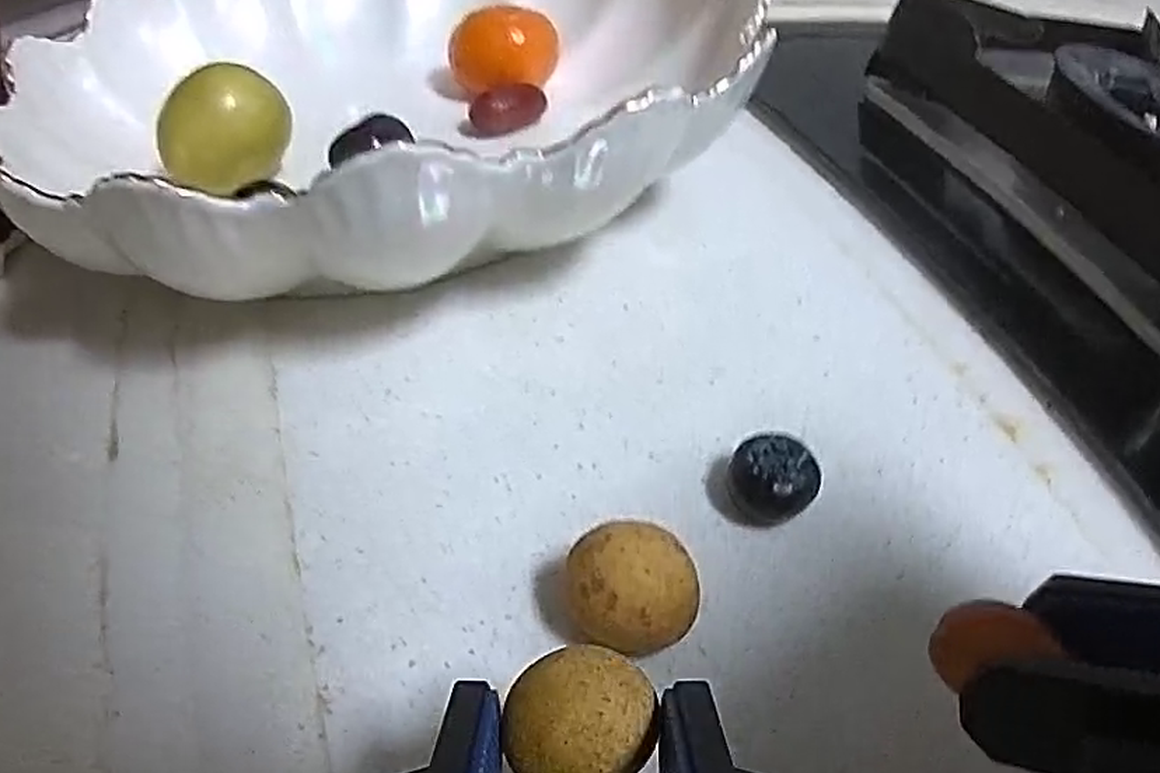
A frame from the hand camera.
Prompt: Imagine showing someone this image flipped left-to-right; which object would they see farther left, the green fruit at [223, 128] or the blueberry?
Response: the blueberry

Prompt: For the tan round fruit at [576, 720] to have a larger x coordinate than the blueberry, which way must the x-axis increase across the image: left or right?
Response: left

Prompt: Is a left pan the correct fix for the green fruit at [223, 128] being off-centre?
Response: yes

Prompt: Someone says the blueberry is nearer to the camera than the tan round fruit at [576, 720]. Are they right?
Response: no

